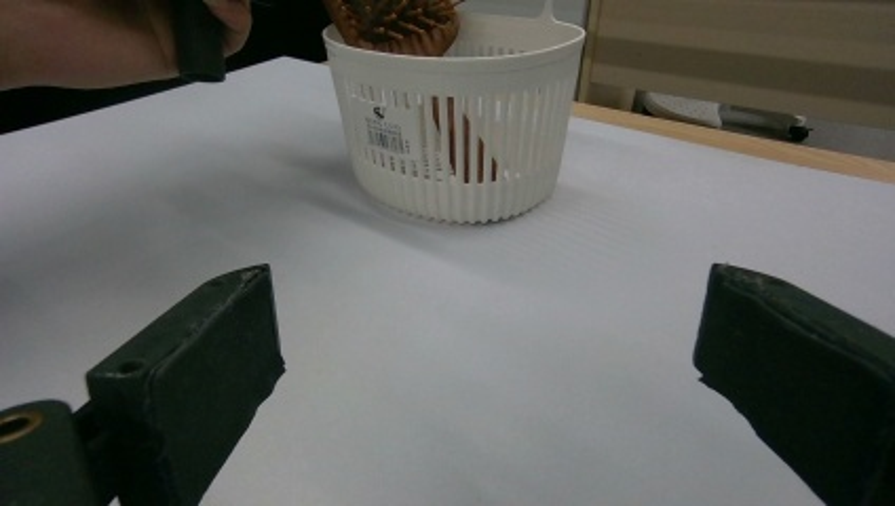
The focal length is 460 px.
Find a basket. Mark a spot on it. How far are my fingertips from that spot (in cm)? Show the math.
Where the fingertips would meet: at (482, 279), depth ≈ 11.2 cm
Basket: at (454, 119), depth ≈ 24.4 cm
Forward = object depth − fingertip depth = 24.4 − 11.2 = 13.2 cm
Right of the fingertips ≈ -0.4 cm
Down from the fingertips ≈ -7.8 cm
Straight-line distance = √(forward² + right² + down²) = √(13.2² + (-0.4)² + (-7.8)²) = 15.3 cm
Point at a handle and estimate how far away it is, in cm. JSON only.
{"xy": [197, 26], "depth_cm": 25.2}
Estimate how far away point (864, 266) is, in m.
0.246
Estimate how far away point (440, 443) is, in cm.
17.2
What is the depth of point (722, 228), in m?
0.278
